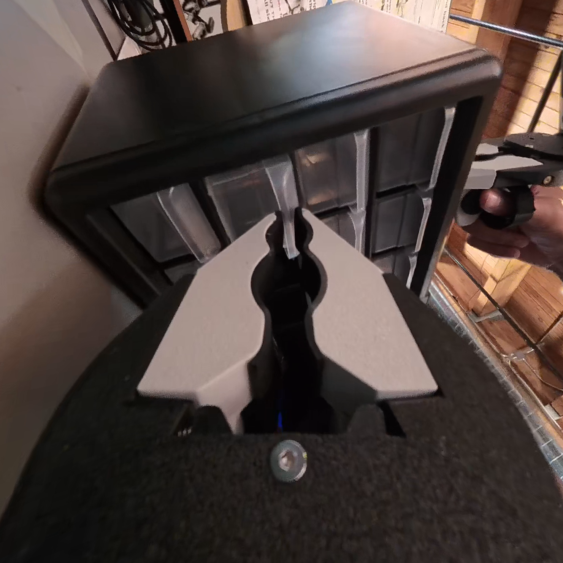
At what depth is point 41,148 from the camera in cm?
14.2

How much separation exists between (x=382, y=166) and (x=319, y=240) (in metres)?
0.085

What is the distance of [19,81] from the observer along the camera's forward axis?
0.453 feet

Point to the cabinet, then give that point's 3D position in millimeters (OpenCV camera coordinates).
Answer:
(283, 104), at (1, -79, 126)

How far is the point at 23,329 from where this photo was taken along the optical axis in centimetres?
10.9

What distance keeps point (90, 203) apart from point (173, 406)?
0.101m

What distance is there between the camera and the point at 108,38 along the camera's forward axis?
0.938 feet

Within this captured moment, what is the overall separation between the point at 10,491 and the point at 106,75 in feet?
0.723

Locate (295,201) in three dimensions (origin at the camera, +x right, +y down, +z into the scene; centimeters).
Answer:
(0.8, -4.3, 15.2)

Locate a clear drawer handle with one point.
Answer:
(287,230)

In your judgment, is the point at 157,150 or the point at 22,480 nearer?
the point at 22,480

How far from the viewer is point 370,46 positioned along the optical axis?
5.84 inches

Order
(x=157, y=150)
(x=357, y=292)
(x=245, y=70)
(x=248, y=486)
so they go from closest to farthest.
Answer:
1. (x=248, y=486)
2. (x=357, y=292)
3. (x=157, y=150)
4. (x=245, y=70)

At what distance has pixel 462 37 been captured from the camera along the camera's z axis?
9.406 ft

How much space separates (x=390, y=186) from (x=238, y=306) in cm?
13.7

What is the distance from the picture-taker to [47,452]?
60 mm

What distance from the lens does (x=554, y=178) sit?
222 mm

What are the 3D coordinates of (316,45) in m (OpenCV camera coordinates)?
(0.021, -0.138, 0.161)

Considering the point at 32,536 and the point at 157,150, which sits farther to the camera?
the point at 157,150
